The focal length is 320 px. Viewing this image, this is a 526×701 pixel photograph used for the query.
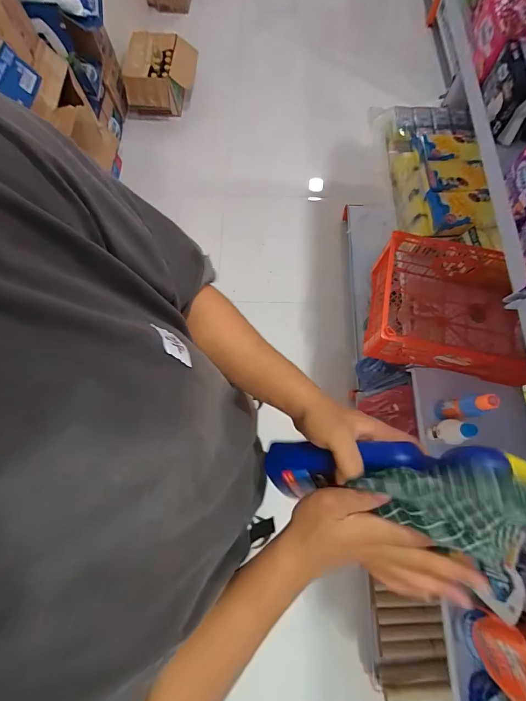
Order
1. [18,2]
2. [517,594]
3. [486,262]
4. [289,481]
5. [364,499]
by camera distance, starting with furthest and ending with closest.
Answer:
[18,2]
[486,262]
[517,594]
[289,481]
[364,499]

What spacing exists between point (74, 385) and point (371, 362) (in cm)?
112.0

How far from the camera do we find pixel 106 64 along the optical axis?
1681 mm

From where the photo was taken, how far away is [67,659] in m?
0.150

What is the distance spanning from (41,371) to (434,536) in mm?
290

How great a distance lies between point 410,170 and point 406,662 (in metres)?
1.473

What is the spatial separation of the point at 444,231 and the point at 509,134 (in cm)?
29.6

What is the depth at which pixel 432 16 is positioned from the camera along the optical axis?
1.884 meters

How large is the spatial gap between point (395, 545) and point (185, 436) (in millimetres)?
204

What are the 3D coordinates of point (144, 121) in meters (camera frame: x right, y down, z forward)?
(-0.675, -1.333, 1.860)

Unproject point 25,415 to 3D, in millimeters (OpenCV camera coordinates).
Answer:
(-111, 30, 158)

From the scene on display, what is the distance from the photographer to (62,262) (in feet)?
0.561

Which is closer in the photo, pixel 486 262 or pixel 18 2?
pixel 486 262

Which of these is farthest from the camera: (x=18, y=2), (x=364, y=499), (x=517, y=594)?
(x=18, y=2)

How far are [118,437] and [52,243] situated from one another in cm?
10.9

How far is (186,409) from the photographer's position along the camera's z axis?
23.2 centimetres

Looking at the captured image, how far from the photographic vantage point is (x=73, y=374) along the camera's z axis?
17.3cm

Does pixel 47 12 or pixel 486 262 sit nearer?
pixel 486 262

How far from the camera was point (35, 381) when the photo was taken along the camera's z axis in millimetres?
160

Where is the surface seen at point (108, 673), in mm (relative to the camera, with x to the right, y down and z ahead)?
(-73, 153, 161)

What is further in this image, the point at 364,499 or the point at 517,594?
the point at 517,594

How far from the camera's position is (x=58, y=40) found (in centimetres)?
128.7

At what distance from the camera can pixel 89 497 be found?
0.176m
